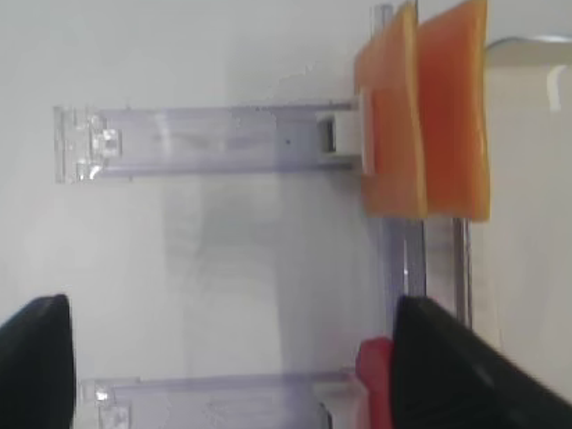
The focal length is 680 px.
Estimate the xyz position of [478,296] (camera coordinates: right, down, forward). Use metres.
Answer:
(0.100, 0.042, 0.372)

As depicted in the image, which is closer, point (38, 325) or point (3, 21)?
point (38, 325)

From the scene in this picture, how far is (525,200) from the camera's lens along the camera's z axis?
0.37 meters

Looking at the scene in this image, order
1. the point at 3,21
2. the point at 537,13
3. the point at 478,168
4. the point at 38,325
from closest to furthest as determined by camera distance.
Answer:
1. the point at 38,325
2. the point at 478,168
3. the point at 3,21
4. the point at 537,13

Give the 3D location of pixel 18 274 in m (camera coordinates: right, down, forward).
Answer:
(-0.135, 0.030, 0.338)

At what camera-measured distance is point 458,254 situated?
36.3 centimetres

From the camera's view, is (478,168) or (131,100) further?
(131,100)

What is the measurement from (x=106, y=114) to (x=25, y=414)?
0.26m

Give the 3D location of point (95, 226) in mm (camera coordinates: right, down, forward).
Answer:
(-97, 7, 342)

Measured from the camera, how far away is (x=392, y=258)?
0.36 metres

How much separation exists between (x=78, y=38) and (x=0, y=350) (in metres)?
0.27

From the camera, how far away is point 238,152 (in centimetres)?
35.0

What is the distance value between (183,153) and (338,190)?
0.08m

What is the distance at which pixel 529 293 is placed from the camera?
37.6 cm

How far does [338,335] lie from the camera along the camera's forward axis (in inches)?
14.30

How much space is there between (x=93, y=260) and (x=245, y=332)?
8.6cm

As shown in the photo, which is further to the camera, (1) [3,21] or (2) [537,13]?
(2) [537,13]

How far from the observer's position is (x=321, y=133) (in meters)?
0.35

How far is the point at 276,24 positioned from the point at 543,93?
0.15 meters

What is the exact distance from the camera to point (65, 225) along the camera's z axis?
0.34 m

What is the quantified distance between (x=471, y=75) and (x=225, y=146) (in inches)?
5.58

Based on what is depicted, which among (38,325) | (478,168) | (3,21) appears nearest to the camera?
(38,325)

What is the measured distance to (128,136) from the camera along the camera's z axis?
0.34 metres
